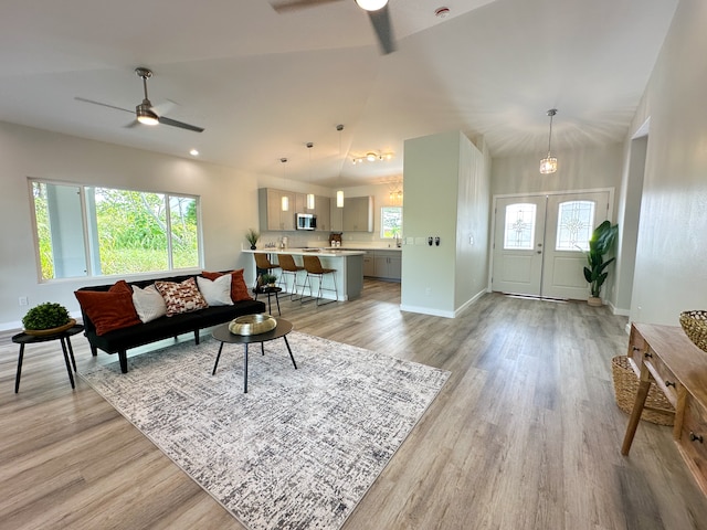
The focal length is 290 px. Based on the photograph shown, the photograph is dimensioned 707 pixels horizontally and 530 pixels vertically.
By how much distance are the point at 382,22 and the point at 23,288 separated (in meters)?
5.55

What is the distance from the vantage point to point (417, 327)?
13.3ft

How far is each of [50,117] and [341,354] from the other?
4.85m

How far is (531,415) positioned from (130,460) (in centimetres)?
259

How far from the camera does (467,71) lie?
3.45m

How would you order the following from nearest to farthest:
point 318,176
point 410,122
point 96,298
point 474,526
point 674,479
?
point 474,526 → point 674,479 → point 96,298 → point 410,122 → point 318,176

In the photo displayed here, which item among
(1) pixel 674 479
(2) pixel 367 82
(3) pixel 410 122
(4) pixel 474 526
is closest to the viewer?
(4) pixel 474 526

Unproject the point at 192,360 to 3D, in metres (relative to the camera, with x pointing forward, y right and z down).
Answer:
(2.98, -1.63, 0.97)

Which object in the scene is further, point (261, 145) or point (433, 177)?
point (261, 145)

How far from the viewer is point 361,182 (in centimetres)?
849

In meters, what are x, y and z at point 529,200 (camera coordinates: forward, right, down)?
(5.86, 3.53, -1.29)

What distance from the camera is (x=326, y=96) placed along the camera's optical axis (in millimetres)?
4246

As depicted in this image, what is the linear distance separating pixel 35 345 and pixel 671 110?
6.92m

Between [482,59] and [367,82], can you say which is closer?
[482,59]

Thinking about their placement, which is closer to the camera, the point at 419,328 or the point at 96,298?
the point at 96,298

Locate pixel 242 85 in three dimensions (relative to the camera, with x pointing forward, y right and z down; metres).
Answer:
(3.75, -1.42, -2.30)

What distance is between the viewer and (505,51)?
3.08 meters

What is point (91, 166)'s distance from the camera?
178 inches

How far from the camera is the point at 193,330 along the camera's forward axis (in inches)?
126

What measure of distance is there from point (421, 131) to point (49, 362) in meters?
5.73

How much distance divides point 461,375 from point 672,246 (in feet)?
6.57

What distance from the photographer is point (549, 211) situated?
5711 mm

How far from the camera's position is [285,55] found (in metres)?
3.32
